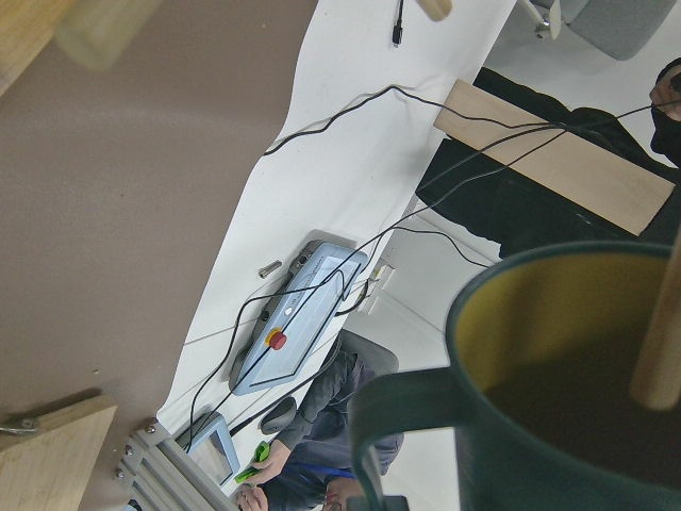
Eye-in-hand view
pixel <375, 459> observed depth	13 centimetres
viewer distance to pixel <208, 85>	31 centimetres
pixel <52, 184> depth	26 centimetres
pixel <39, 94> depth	23 centimetres
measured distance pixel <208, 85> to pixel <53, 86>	10 centimetres
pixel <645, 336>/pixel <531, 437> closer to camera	pixel <531, 437>
